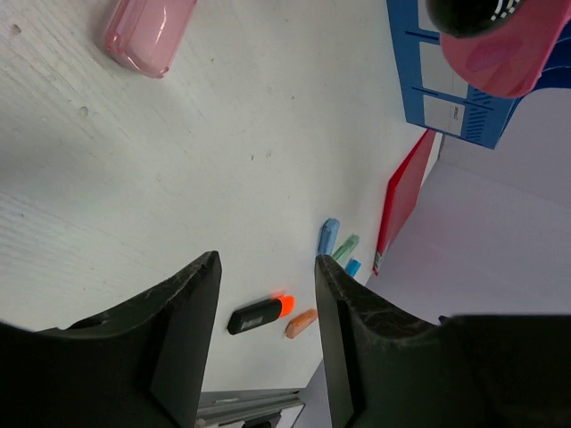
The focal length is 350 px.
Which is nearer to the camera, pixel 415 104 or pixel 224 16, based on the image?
pixel 224 16

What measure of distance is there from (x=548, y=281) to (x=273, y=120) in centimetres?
86.6

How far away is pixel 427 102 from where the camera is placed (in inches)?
17.40

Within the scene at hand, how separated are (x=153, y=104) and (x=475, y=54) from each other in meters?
0.163

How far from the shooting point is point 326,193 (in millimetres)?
392

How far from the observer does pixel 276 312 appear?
0.383 meters

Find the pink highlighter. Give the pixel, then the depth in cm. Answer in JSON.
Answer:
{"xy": [147, 31], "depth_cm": 13.6}

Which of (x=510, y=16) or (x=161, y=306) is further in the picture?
(x=510, y=16)

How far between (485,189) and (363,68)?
2.485 ft

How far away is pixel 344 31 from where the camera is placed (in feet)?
0.912

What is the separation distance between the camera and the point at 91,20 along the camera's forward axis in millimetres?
130

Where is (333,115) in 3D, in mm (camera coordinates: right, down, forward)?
(51, -95, 324)

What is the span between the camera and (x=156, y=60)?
0.145 meters

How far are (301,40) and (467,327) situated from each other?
0.798 ft

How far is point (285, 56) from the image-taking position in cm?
23.2

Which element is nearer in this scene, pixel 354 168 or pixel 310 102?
pixel 310 102

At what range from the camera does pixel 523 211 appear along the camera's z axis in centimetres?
87.8

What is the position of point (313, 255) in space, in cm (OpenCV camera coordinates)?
(4.5, 4.9, 44.9)
